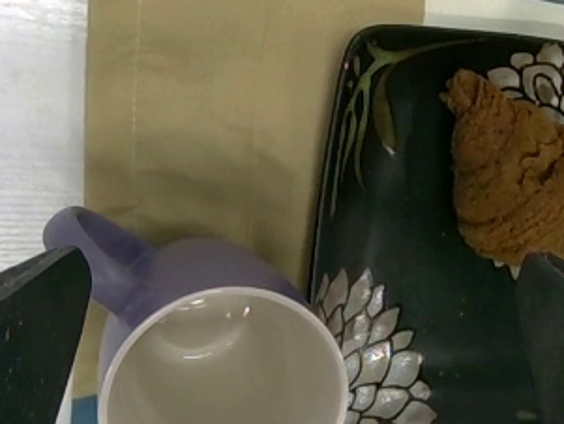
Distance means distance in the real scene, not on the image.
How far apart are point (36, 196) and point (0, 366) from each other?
205 millimetres

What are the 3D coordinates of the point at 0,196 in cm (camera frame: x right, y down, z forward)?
(-11.5, -0.7, 30.7)

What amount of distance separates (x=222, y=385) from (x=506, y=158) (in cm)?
15.6

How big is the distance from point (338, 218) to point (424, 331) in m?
0.079

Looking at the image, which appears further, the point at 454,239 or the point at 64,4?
the point at 454,239

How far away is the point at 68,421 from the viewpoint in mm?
335

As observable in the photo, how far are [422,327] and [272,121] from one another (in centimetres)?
12.6

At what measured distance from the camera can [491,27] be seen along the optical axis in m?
0.334

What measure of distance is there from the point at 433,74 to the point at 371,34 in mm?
36

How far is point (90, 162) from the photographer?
0.309 m

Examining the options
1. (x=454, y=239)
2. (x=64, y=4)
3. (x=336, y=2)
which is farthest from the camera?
(x=454, y=239)

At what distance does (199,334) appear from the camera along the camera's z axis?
1.105ft

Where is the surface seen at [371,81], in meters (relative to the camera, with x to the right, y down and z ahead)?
(0.039, -0.056, 0.311)

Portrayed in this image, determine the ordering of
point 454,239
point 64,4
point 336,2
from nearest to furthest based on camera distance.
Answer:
1. point 64,4
2. point 336,2
3. point 454,239

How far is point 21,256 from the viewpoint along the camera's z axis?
0.316 m

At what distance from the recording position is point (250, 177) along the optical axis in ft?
1.069

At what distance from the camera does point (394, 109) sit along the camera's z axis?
1.050ft

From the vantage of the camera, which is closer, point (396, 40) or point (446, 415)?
point (396, 40)

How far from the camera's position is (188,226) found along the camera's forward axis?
32.5cm

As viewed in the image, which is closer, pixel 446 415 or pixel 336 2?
pixel 336 2

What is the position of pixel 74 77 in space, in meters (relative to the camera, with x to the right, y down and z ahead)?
(-0.084, -0.055, 0.301)

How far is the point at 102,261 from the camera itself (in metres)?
0.238

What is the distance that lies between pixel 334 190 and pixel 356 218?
0.063ft
